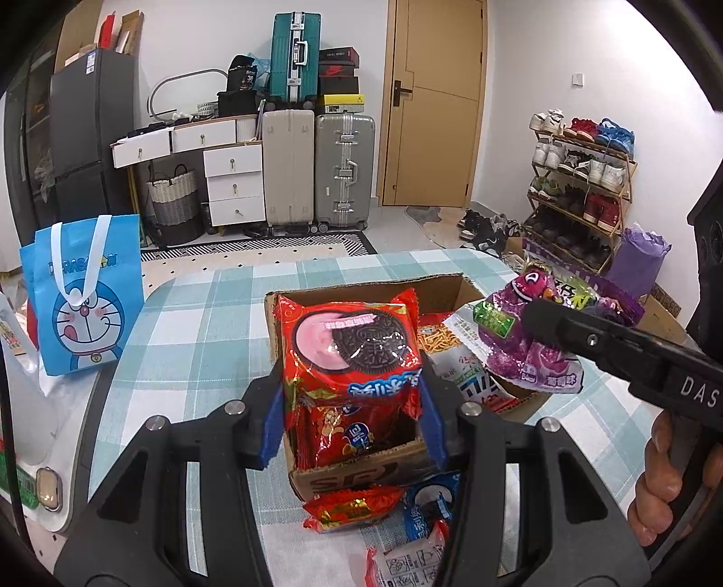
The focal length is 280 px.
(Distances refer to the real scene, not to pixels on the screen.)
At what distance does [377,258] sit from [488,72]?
9.579ft

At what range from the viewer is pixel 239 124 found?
150.0cm

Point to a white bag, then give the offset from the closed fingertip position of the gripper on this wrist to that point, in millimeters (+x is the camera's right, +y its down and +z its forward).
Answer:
(470,379), offset (91, 40, 64)

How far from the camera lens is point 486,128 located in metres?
2.36

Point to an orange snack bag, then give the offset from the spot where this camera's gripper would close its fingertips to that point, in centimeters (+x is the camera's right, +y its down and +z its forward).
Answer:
[432, 343], offset (6.4, 1.4, 8.6)

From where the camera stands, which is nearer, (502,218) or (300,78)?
(300,78)

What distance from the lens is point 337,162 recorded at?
174.2cm

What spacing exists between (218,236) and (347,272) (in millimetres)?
1759

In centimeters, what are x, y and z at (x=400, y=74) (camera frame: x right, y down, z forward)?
(40.8, -184.0, 191.8)

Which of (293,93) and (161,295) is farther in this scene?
(293,93)

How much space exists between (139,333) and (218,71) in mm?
2087

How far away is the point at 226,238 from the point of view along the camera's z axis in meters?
1.93

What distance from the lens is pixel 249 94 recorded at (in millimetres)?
1432

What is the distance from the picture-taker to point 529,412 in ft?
0.67

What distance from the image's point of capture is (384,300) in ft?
1.03

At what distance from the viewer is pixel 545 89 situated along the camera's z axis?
60.04 inches

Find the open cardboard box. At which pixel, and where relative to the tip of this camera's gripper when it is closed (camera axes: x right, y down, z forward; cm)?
[362, 479], offset (0.6, 10.7, 3.6)

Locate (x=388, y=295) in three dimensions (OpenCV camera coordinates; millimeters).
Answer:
(39, 12, 314)

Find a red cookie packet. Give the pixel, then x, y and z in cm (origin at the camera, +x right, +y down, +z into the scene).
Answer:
(353, 348), at (0.0, 2.4, 10.2)

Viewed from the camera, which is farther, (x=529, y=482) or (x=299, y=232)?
(x=299, y=232)

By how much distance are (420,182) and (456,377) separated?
264.0 cm
